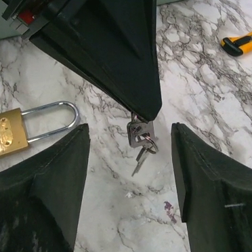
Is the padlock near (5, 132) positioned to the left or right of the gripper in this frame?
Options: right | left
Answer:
left
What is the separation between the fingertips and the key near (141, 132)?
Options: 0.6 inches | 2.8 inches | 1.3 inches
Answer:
0.6 inches
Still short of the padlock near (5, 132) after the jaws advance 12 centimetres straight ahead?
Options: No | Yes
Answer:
No
